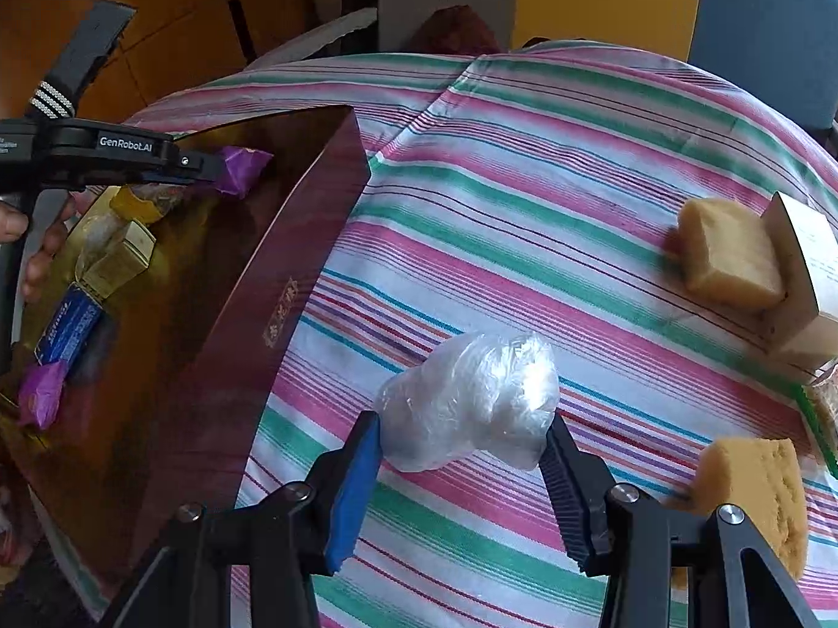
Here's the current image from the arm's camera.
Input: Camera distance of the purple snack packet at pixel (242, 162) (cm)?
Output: About 22.2 cm.
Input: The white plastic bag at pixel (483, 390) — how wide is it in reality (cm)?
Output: About 3.9 cm.
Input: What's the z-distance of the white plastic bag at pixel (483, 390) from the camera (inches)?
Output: About 4.4 in.
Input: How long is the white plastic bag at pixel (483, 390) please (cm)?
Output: About 5.9 cm.
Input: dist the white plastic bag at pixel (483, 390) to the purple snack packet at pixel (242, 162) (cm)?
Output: About 24.0 cm.
